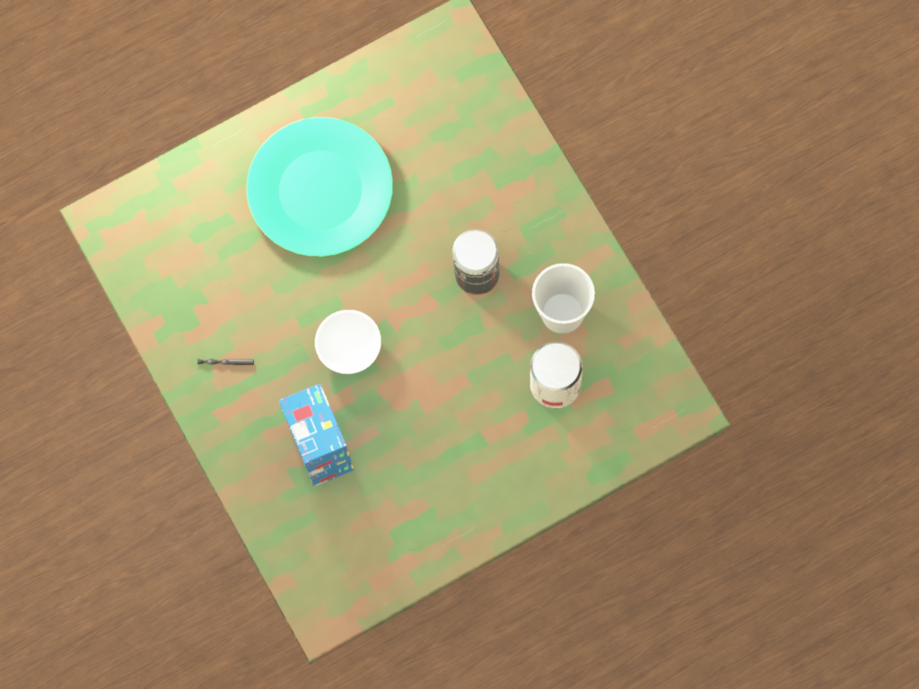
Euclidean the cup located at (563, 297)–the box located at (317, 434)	0.5 m
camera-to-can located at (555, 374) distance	3.7 m
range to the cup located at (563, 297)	3.8 m
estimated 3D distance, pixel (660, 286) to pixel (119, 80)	1.1 m
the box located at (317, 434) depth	3.6 m
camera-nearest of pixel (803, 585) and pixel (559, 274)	pixel (559, 274)
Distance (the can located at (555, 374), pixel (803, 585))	1.1 m
